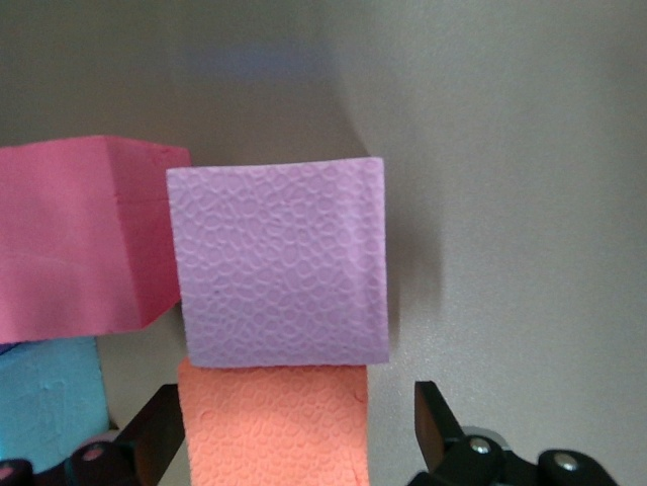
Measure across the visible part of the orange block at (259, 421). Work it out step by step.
Physical size ≈ 5.5 cm
Edges: (184, 421), (366, 421)
Size in the image = 366 - 184 = 182 px
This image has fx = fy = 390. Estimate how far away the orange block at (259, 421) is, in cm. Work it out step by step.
Distance from the camera = focal length * physical size / size in the image = 390 * 5.5 / 182 = 11.8 cm
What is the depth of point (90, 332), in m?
0.117
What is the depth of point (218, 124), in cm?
16.4
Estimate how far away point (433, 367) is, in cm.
17.8
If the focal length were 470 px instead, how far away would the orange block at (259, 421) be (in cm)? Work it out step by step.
Distance from the camera = focal length * physical size / size in the image = 470 * 5.5 / 182 = 14.2 cm
